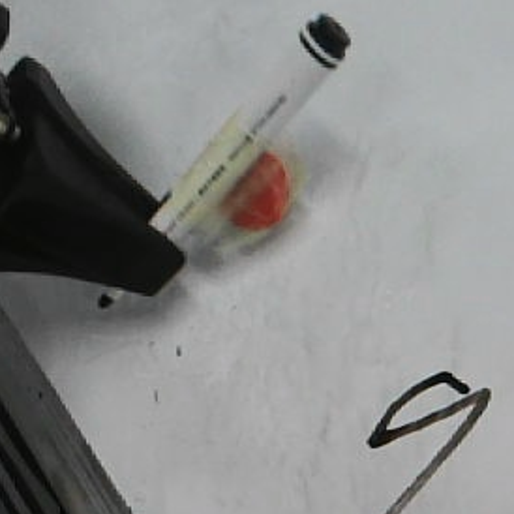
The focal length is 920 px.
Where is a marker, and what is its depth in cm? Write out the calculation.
Location: (310, 62)
Edges: (165, 234), (339, 24)
Apparent size = √((339 − 165)² + (234 − 24)²) = 273 px
Actual size ≈ 9.4 cm
Depth = focal length × actual size ÷ apparent size = 920 × 9.4 ÷ 273 = 31.7 cm
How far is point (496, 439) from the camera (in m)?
0.294
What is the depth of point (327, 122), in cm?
34.6
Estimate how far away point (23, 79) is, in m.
0.290
